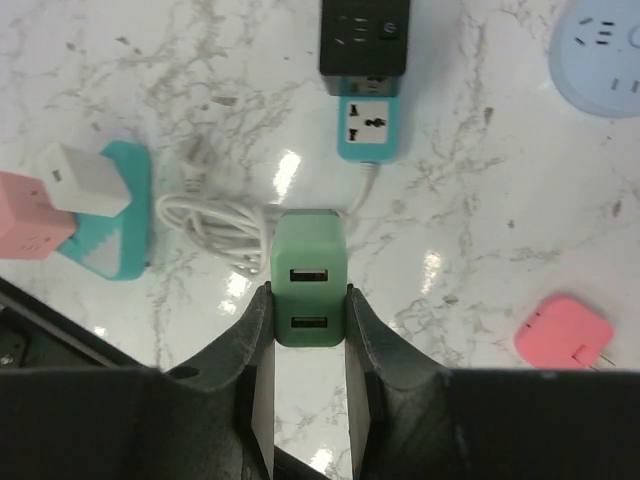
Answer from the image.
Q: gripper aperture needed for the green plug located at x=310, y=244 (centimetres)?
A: 2.4
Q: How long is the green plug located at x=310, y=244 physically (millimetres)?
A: 52
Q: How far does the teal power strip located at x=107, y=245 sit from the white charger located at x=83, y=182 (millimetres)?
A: 75
